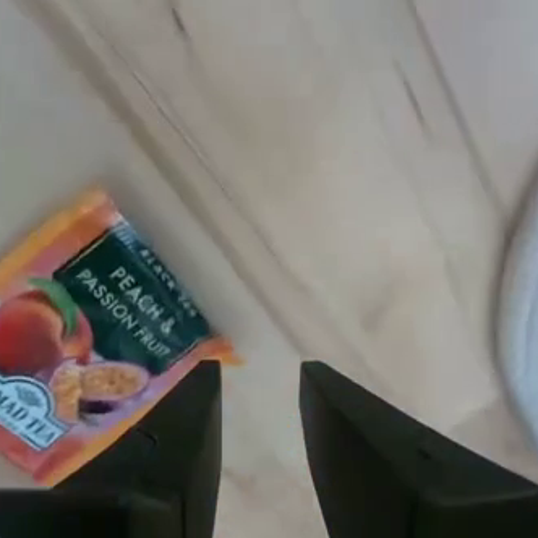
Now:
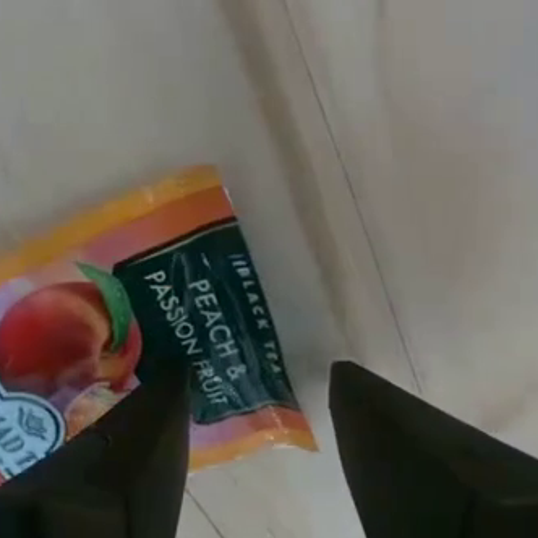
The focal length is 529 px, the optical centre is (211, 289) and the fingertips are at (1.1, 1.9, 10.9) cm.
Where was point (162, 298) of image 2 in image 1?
[94, 289]
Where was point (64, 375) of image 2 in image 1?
[40, 358]
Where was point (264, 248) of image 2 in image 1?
[157, 226]
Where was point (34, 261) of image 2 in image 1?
out of view
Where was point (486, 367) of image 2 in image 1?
[352, 272]
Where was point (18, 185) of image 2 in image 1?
out of view
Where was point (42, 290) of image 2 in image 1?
[8, 302]
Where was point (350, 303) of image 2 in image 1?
[240, 255]
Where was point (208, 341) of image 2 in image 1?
[139, 312]
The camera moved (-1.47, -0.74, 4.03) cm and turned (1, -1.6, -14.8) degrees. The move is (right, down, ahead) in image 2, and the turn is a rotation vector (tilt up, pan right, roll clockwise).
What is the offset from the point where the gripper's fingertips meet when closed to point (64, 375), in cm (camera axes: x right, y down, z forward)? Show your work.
Same point in image 1: (40, 358)
Lens distortion: small
With the camera's turn undone = (40, 358) rotated by (-1, 1.6, 14.8) degrees = (43, 323)
Disparity in y = 323 - 375 = -52 px
Pixels from centre = 323 - 289 = 34 px
Depth = (focal length * move down - pixels from centre * move ahead) / disparity = (529 * (-0.74) - 34 * 4.03) / (-52) = (-391.46 - 137.02) / (-52) = -528.48 / (-52) = 10.2 cm
Right of the camera = (x - centre x) * depth / focal length = (64 - 211) * 10.2 / 529 = -2.8 cm
Down from the camera = (y - centre y) * depth / focal length = (375 - 289) * 10.2 / 529 = 1.7 cm
Offset = (right, down, depth) - fingertips = (-2.8, 1.7, 10.2) - (1.1, 1.9, 10.9) = (-3.9, -0.2, -0.7) cm
Would the fingertips close on that exact spot? maybe
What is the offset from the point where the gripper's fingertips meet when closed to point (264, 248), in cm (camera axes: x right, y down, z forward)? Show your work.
Same point in image 1: (157, 226)
Lens distortion: small
With the camera's turn undone = (157, 226) rotated by (-1, 1.6, 14.8) degrees = (188, 226)
Disparity in x = 188 - 264 = -76 px
Pixels from centre = 188 - 211 = -23 px
Depth = (focal length * move right - pixels from centre * move ahead) / disparity = (529 * (-1.47) - (-23) * 4.03) / (-76) = (-777.63 - (-92.69)) / (-76) = -684.94 / (-76) = 9.0 cm
Right of the camera = (x - centre x) * depth / focal length = (264 - 211) * 9.0 / 529 = 0.9 cm
Down from the camera = (y - centre y) * depth / focal length = (248 - 289) * 9.0 / 529 = -0.7 cm
Offset = (right, down, depth) - fingertips = (0.9, -0.7, 9.0) - (1.1, 1.9, 10.9) = (-0.2, -2.6, -1.9) cm
Would the fingertips close on that exact spot? no
